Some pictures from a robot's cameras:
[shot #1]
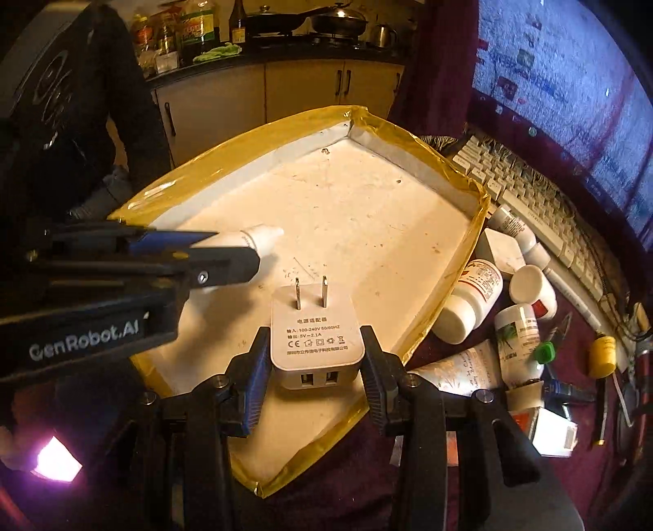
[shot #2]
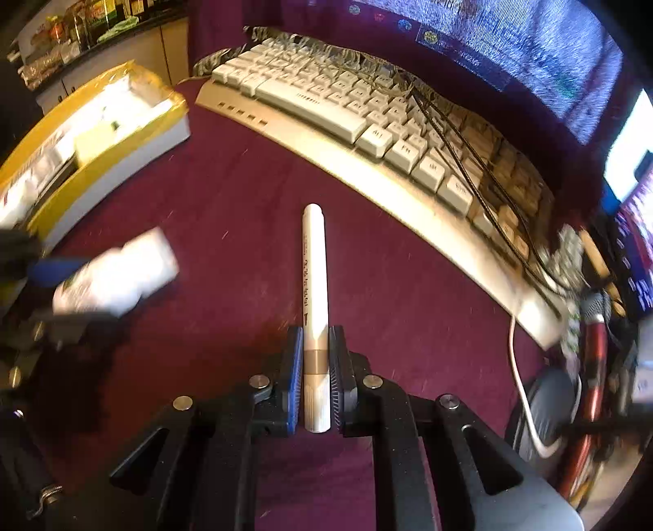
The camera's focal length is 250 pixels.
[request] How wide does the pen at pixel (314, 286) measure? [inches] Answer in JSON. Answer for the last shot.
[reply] {"answer_in": 0.5}
